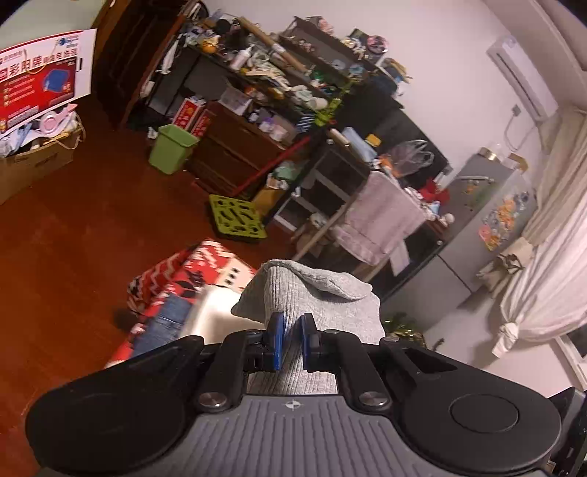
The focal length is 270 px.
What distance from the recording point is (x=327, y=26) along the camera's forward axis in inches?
52.23

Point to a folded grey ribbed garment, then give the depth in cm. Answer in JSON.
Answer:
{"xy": [316, 294], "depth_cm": 17.7}

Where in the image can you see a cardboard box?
(33, 161)

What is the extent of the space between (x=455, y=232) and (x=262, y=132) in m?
1.338

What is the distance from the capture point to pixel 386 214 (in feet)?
3.715

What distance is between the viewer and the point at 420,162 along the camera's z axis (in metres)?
1.569

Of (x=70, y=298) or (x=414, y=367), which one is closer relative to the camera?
(x=414, y=367)

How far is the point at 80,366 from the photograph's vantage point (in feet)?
1.745

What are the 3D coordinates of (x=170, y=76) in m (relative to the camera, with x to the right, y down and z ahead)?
(-0.960, -1.404, 1.632)

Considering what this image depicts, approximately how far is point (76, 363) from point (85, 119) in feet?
5.188

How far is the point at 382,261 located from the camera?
1275 millimetres

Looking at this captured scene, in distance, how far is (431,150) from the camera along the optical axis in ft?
5.383

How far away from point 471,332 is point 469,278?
38.3cm

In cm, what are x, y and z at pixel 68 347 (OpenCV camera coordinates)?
(-63.2, 25.6, 53.9)

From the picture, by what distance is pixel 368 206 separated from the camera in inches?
45.47

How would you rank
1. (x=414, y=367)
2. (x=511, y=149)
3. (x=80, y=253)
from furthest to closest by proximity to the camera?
(x=511, y=149)
(x=80, y=253)
(x=414, y=367)

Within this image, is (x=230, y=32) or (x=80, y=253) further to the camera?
(x=230, y=32)

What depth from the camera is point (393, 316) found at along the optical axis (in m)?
1.646

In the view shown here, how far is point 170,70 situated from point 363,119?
121.7cm

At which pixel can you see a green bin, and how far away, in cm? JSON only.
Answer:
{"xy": [171, 147], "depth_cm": 134.7}
